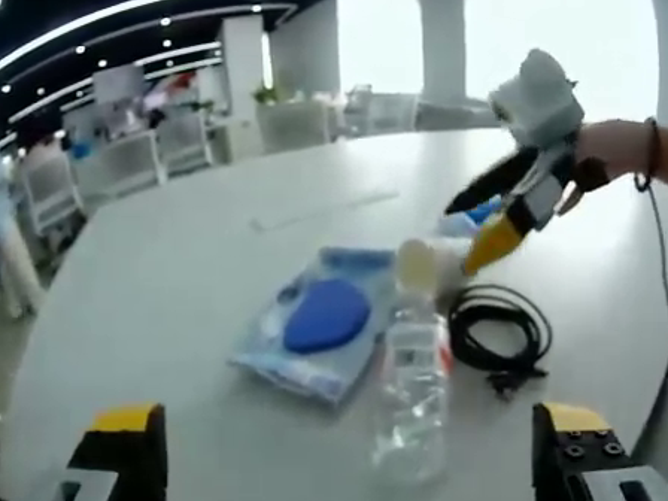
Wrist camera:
* **real distance the bottle at 410,394 to the surface at 385,300:** 150 mm
* **the bottle at 410,394 distance from viewpoint:** 187 mm
* **the surface at 266,395 distance from the surface at 467,233:** 349 mm
* **camera proximity the surface at 321,497 vs the surface at 586,431:** The surface at 586,431
